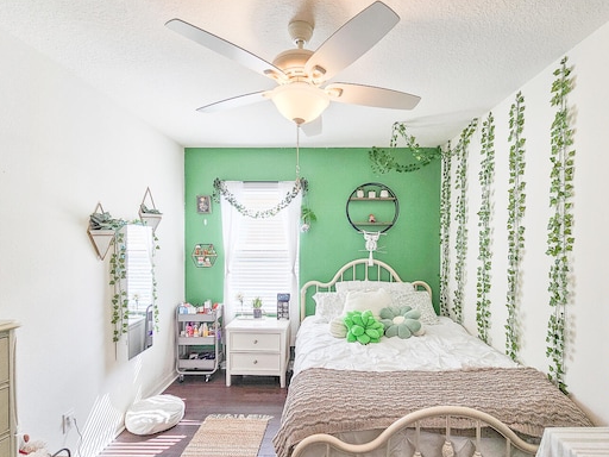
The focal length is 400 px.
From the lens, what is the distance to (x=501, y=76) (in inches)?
99.4

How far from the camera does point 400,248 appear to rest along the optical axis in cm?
431

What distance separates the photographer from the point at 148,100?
3007mm

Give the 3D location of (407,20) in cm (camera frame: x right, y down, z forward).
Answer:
(48, -97, 190)

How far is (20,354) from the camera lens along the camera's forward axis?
2.03 metres

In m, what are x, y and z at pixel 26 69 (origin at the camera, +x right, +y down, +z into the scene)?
(-1.46, -0.83, 2.18)

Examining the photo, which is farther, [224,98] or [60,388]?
[224,98]

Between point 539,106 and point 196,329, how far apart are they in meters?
3.59

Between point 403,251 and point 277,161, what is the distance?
171 cm

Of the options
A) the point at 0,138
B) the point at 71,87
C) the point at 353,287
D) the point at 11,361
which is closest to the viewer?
the point at 11,361

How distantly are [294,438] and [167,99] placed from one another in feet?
8.00

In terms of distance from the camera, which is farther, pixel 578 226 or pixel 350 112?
pixel 350 112

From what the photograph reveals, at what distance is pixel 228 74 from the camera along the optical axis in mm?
2489

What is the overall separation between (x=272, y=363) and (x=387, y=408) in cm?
222

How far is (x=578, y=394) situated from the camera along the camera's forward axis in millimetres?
1970

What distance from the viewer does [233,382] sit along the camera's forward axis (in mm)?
4011

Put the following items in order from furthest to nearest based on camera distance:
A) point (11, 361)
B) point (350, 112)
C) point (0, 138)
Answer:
point (350, 112), point (0, 138), point (11, 361)

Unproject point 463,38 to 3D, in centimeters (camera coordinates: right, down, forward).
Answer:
(81, -97, 206)

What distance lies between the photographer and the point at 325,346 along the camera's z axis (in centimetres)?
294

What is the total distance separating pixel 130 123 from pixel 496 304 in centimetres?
322

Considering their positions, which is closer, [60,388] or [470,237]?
[60,388]

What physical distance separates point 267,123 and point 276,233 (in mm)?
1316

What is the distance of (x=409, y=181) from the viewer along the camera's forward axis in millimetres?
4344
